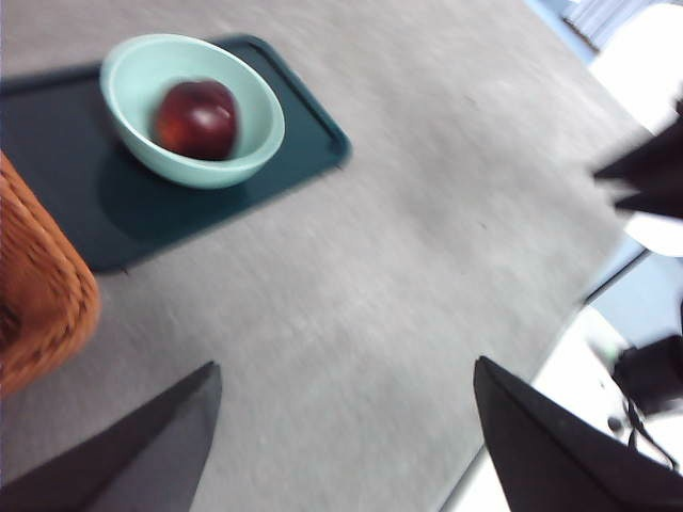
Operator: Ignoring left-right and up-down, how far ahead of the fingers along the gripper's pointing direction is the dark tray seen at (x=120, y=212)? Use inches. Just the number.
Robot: 8.9
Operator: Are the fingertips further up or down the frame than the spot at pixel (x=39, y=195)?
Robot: down
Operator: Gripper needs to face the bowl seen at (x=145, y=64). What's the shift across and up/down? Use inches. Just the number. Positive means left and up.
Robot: (5.9, 3.1)
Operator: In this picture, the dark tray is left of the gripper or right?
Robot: left
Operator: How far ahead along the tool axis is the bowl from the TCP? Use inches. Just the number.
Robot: 10.9
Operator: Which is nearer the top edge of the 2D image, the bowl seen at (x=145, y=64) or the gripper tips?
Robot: the bowl seen at (x=145, y=64)
